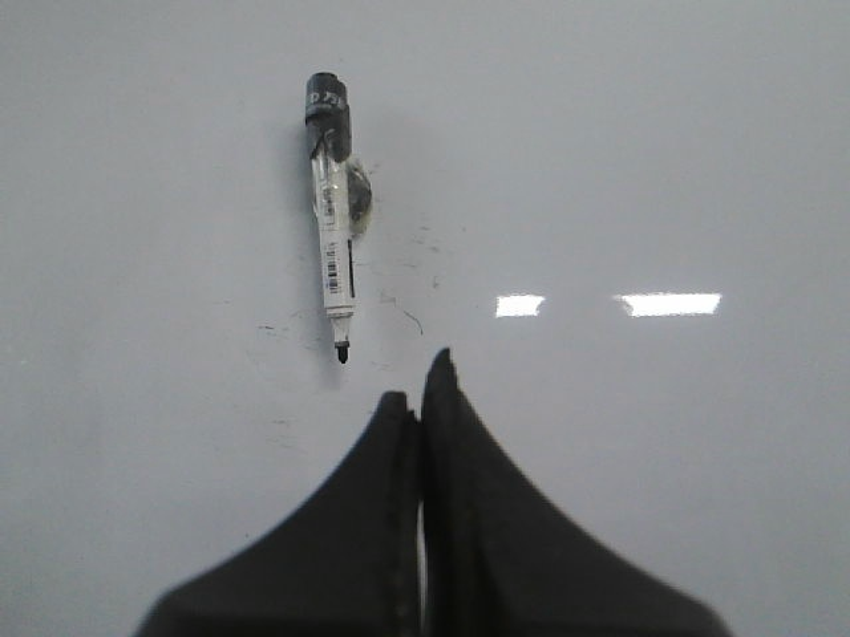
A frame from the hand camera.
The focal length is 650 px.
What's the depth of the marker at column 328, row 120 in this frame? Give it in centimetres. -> 30.6 cm
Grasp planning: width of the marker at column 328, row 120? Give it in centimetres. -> 1.6 cm
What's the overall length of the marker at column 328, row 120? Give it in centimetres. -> 12.2 cm
